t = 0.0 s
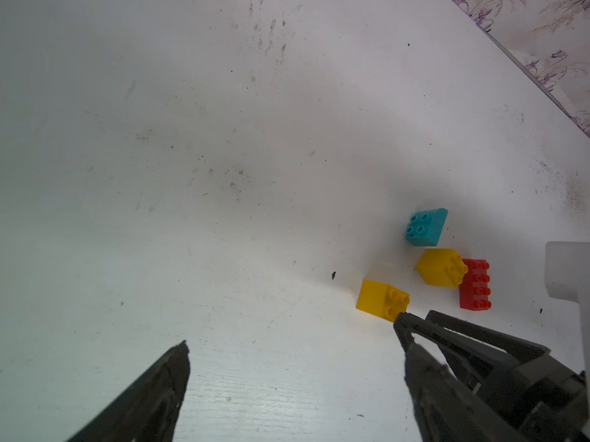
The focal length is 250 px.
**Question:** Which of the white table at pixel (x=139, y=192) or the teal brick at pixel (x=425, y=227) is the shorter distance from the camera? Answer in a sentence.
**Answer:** Between the teal brick at pixel (x=425, y=227) and the white table at pixel (x=139, y=192), the nearer to the camera turns out to be the white table.

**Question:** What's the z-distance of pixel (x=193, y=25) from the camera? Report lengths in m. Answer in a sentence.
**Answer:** The scene depth at pixel (x=193, y=25) is 0.236m.

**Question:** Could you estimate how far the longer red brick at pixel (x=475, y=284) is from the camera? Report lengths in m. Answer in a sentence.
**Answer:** Looking through the camera, the longer red brick at pixel (x=475, y=284) is about 0.334m away.

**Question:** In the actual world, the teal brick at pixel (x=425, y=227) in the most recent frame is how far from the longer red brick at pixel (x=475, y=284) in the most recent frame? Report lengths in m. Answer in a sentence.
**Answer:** In the real scene, the teal brick at pixel (x=425, y=227) in the most recent frame and the longer red brick at pixel (x=475, y=284) in the most recent frame are separated by 0.119m, point to point.

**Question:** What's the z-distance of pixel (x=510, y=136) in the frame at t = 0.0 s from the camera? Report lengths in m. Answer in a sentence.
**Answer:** The z-distance from the camera to pixel (x=510, y=136) in the frame at t = 0.0 s is 0.441m.

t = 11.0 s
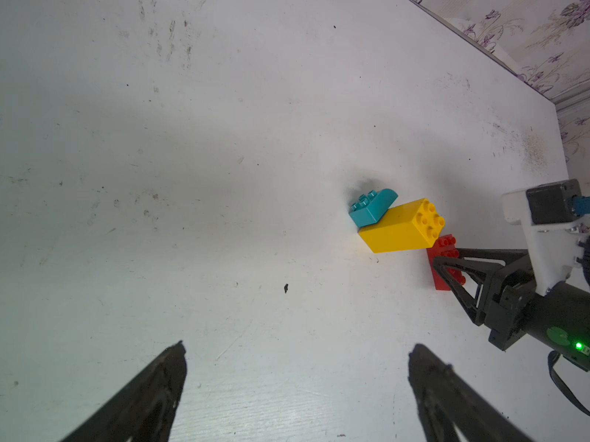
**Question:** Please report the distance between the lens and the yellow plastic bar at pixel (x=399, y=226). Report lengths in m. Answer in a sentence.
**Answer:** From where the picture was taken, the yellow plastic bar at pixel (x=399, y=226) is about 0.235m away.

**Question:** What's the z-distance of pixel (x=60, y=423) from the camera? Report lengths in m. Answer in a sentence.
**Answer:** The scene depth at pixel (x=60, y=423) is 0.166m.

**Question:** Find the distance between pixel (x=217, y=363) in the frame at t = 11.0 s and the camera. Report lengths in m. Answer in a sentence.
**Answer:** The estimated depth of pixel (x=217, y=363) in the frame at t = 11.0 s from the camera is 0.210m.

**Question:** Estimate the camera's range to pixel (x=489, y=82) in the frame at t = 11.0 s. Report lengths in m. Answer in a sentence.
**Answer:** The camera sees pixel (x=489, y=82) in the frame at t = 11.0 s at a depth of 0.491m.

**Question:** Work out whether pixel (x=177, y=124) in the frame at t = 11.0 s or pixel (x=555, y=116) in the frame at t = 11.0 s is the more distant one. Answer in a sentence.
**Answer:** Of the pair pixel (x=177, y=124) in the frame at t = 11.0 s and pixel (x=555, y=116) in the frame at t = 11.0 s, the one farther out is pixel (x=555, y=116) in the frame at t = 11.0 s.

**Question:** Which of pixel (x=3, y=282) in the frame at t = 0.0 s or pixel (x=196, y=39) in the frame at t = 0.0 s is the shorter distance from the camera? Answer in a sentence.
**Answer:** Of pixel (x=3, y=282) in the frame at t = 0.0 s and pixel (x=196, y=39) in the frame at t = 0.0 s, the shallower in depth is pixel (x=3, y=282) in the frame at t = 0.0 s.

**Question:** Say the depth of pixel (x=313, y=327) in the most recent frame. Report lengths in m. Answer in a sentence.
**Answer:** From where the picture was taken, pixel (x=313, y=327) in the most recent frame is about 0.249m away.

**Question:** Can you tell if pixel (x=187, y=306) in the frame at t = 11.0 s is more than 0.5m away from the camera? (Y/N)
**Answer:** N

